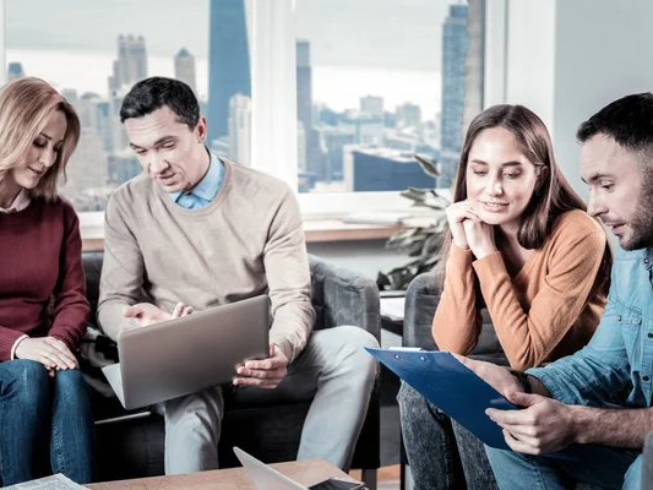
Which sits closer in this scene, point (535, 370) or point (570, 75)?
point (535, 370)

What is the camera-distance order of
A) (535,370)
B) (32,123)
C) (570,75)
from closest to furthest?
(535,370), (32,123), (570,75)

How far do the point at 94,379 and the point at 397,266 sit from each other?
1522 millimetres

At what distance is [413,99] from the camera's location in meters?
3.88

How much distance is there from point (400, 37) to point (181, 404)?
1.96m

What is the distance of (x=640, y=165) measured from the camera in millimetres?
1847

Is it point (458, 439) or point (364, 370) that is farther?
point (364, 370)

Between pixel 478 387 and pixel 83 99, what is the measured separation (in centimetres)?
224

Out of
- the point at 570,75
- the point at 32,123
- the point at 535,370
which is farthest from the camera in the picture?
the point at 570,75

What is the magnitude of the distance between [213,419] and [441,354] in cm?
95

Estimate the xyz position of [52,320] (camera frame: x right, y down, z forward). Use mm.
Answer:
(-759, 208, 2706)

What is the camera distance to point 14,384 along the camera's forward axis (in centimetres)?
229

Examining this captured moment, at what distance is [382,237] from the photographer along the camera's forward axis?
3710 millimetres

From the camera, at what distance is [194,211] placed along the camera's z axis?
274 cm

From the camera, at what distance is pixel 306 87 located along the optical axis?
373 cm

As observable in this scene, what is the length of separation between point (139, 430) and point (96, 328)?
0.49 metres

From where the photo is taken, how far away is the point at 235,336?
7.49ft

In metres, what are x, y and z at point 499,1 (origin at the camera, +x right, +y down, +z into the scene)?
(0.65, -0.91, 3.66)

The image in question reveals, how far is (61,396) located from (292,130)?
168cm

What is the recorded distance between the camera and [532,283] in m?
2.32

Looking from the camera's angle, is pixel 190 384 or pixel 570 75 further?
pixel 570 75

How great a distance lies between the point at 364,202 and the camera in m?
3.86

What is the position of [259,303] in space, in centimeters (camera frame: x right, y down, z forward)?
(-16, 14, 228)
